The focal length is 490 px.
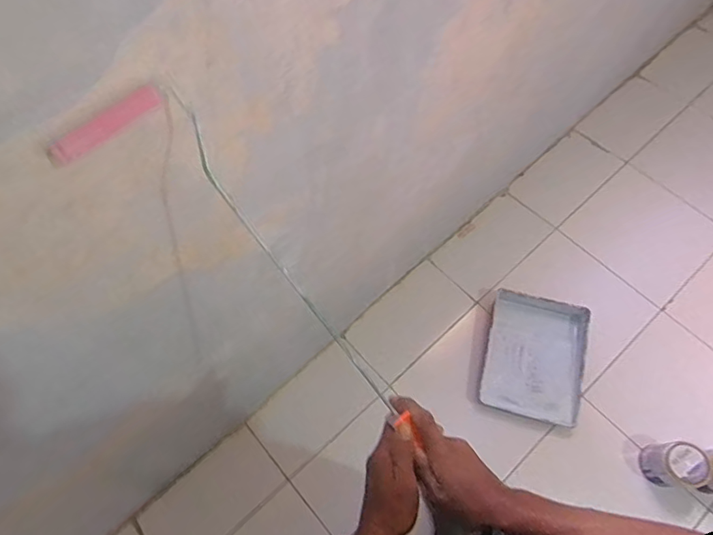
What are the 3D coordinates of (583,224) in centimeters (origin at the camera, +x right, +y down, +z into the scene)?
(81.2, -15.4, 181.8)

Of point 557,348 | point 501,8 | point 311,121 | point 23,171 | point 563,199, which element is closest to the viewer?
point 23,171

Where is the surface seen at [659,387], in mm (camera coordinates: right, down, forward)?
(946, 375, 1600)

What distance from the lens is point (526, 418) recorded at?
4.663 feet

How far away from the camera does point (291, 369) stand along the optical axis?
1455mm

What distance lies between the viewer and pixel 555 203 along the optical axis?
1.813 m

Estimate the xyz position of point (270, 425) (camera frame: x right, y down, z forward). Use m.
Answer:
(-0.256, 0.465, 1.427)

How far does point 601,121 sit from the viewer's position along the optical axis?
6.113ft

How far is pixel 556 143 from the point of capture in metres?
1.833

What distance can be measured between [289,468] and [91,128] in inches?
47.11

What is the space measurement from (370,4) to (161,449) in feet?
4.003

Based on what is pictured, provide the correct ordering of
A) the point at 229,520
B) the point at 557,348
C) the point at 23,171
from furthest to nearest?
the point at 557,348
the point at 229,520
the point at 23,171

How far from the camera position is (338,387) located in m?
1.427

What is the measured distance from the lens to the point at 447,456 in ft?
1.841

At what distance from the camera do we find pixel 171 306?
29.78 inches

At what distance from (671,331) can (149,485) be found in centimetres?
162.5

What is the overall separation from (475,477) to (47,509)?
1.089 meters

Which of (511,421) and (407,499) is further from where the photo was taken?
(511,421)

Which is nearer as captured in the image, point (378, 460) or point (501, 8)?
point (378, 460)

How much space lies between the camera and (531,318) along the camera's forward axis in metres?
1.534

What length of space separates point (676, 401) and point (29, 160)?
1797 millimetres

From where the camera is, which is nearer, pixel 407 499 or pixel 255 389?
pixel 407 499

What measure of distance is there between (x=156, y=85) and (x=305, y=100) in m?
0.221
